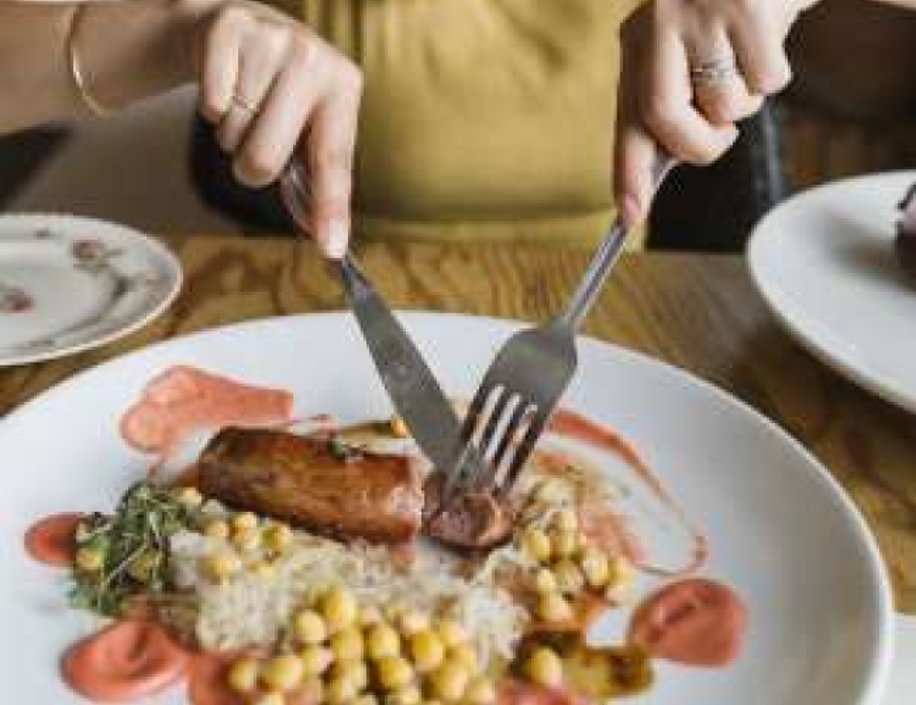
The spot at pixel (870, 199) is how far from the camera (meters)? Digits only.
0.907
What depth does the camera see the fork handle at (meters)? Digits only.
0.701
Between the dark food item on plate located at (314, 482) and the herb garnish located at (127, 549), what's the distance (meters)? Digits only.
0.067
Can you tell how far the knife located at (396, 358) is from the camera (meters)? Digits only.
0.717
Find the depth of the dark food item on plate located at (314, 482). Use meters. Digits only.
0.672
